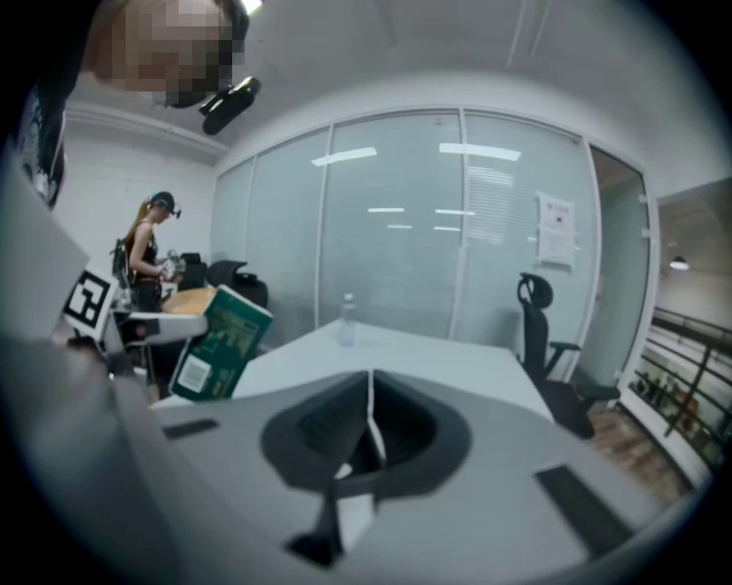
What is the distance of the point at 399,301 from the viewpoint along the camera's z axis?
1.206m

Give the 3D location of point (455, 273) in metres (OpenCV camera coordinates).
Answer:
(0.557, -0.112, 1.051)

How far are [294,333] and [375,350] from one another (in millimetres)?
1187

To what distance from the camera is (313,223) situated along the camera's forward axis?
1.376 metres

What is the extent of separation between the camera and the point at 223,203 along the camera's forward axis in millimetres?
1902

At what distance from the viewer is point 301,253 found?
1.459 meters

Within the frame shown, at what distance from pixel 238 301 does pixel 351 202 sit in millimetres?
1264

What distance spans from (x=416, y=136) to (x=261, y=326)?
4.964 feet

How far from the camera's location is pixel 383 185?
3.734 feet

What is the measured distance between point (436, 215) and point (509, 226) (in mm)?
490

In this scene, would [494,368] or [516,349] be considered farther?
[516,349]

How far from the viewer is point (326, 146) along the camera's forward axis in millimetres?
1251

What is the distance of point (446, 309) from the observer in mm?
1099

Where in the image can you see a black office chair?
[548,347]

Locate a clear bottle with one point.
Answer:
[347,318]

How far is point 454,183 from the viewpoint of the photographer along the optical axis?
97.2 cm

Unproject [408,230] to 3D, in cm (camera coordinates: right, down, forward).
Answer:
(26.4, -41.3, 112.2)

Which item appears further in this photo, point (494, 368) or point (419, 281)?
point (419, 281)

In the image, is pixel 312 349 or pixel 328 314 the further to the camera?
pixel 328 314
